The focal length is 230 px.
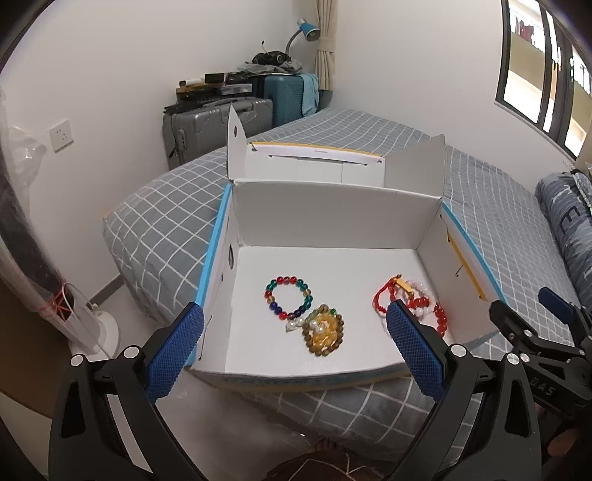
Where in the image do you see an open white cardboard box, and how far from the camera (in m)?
(326, 207), 0.323 m

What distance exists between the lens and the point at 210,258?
19.3 cm

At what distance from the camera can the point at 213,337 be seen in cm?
19.4

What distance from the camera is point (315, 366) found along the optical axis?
0.241 m

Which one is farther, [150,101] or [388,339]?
[150,101]

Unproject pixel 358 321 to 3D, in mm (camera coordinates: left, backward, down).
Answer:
(-86, -287, 106)

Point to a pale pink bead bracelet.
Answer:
(420,289)

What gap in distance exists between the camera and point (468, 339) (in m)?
0.235

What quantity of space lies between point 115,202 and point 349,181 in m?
0.890

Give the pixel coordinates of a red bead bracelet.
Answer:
(440,318)

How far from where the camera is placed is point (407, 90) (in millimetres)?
945

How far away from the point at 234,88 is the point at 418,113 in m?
0.982

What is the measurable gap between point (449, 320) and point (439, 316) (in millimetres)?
21

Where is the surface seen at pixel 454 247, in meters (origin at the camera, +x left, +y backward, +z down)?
(-0.244, -0.287, 0.007)

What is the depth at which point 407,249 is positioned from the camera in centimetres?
39.5

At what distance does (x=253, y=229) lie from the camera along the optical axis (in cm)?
34.3

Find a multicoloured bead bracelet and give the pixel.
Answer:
(273, 296)

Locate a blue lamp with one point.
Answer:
(309, 29)

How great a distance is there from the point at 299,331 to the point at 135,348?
23.0 cm

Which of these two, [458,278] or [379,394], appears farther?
[458,278]

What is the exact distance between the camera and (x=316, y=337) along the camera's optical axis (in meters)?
0.261

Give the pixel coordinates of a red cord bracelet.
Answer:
[384,296]

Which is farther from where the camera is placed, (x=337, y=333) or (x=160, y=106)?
(x=160, y=106)
